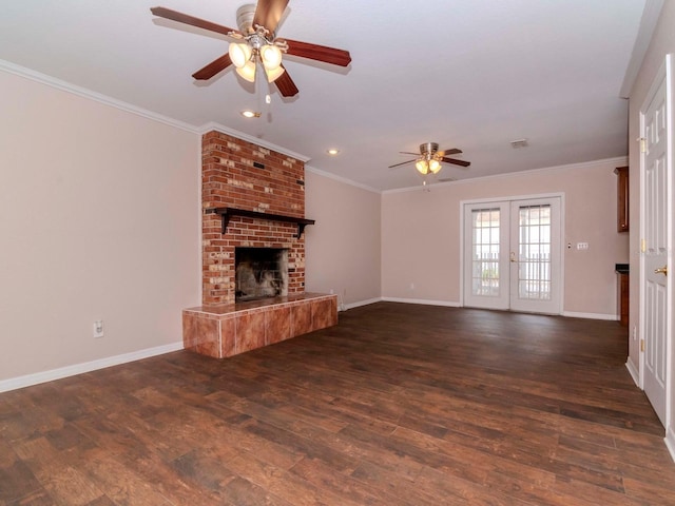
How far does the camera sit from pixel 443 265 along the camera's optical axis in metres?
6.62

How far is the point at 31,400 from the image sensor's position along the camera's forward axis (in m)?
2.38

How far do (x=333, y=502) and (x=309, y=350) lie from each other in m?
2.21

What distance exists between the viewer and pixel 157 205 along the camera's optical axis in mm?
3473

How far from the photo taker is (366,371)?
294cm

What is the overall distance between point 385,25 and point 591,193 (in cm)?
493

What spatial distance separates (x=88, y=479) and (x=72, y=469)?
0.48 ft

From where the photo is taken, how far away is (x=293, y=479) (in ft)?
5.06

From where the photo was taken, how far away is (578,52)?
238 cm

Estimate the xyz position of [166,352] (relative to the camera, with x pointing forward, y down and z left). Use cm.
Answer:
(351, 104, 179)

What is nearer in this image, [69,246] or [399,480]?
[399,480]

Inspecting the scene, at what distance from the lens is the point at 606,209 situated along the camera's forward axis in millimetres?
5223

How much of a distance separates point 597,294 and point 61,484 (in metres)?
6.56

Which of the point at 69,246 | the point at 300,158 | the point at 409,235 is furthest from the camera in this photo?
the point at 409,235

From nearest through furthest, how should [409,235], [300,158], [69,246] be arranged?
1. [69,246]
2. [300,158]
3. [409,235]

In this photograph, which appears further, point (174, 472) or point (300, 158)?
point (300, 158)

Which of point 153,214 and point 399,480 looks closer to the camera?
point 399,480

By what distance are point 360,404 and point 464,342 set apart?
2066 millimetres

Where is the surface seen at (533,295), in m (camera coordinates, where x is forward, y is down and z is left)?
(5.82, 0.74, -3.39)

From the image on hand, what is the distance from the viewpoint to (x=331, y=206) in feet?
19.4

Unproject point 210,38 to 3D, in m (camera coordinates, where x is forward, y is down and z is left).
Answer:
(2.25, -1.44, 0.85)

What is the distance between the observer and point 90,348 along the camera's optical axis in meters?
2.98

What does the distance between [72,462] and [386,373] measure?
2.12m
